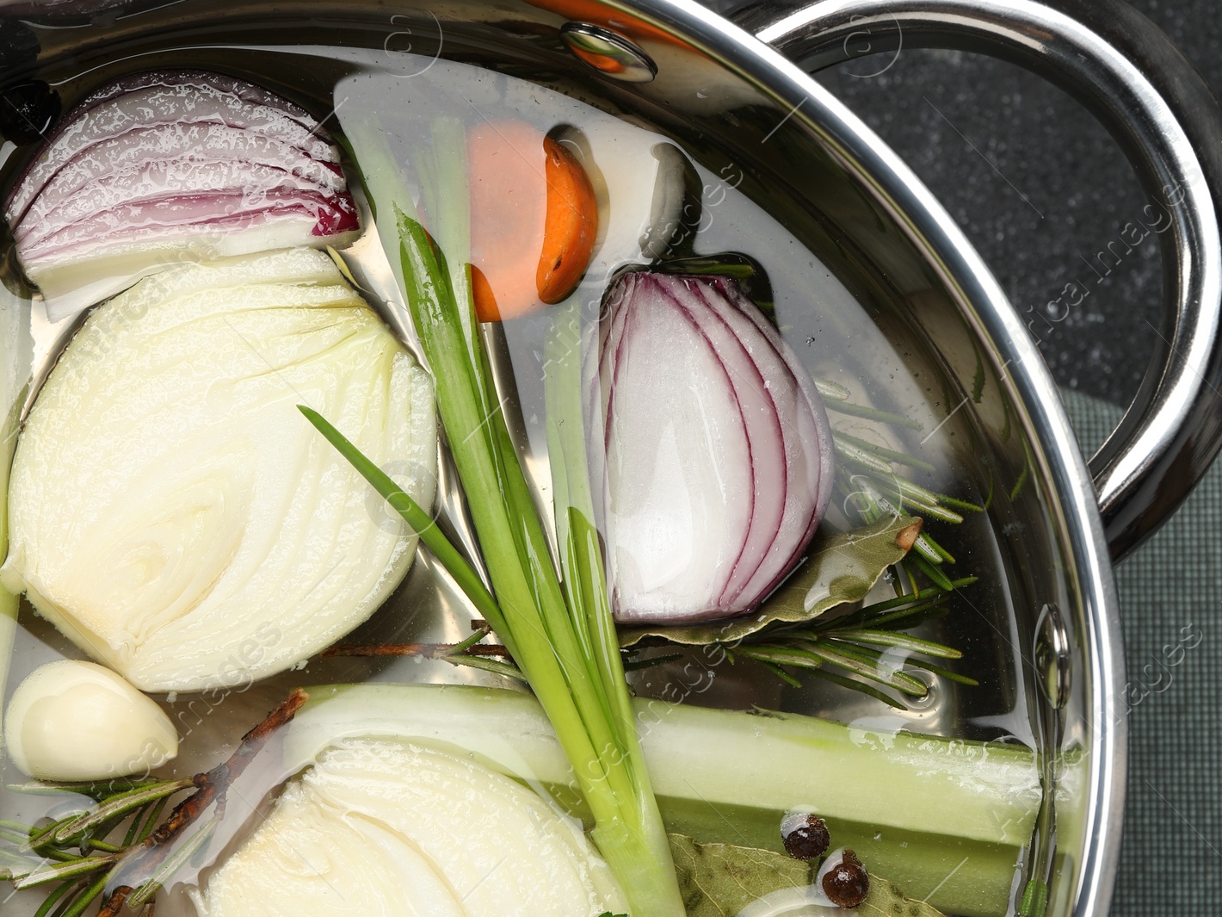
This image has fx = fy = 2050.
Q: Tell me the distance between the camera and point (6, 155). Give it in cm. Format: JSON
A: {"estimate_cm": 33.3}
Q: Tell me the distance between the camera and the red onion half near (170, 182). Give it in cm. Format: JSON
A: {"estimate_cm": 32.9}
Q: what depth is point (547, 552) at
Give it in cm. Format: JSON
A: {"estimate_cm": 33.0}
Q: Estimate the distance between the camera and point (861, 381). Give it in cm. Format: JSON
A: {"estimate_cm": 34.1}
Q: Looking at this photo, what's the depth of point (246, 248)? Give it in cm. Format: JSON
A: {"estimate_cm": 33.0}
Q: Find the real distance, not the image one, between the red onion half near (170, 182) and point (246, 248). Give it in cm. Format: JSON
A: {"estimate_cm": 1.6}
